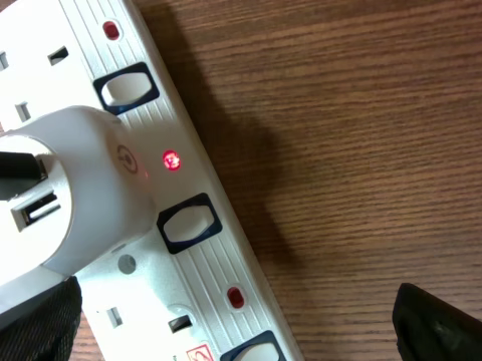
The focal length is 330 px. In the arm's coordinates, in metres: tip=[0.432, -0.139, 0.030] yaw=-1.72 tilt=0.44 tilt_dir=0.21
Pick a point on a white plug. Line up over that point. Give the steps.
White plug: at (7, 246)
Where the gripper would land: (247, 276)
Error right in the picture ≈ -0.057 m
Error up in the picture ≈ 0.018 m
Picture right, in the arm's axes = (cos(yaw), sin(yaw)) = (cos(-1.72), sin(-1.72)) = (-0.149, -0.989)
Picture up, in the arm's axes = (-sin(yaw), cos(yaw)) = (0.989, -0.149)
Move = error right × picture right + error up × picture up = -0.057 × (-0.149, -0.989) + 0.018 × (0.989, -0.149) = (0.026, 0.054) m
Target = tip + move = (0.432, -0.139) + (0.026, 0.054) = (0.458, -0.085) m
Length of the move = √(0.026² + 0.054²) = 0.060 m
Lined up before the move (within 0.02 m)? 0.060 ≥ 0.02, so no
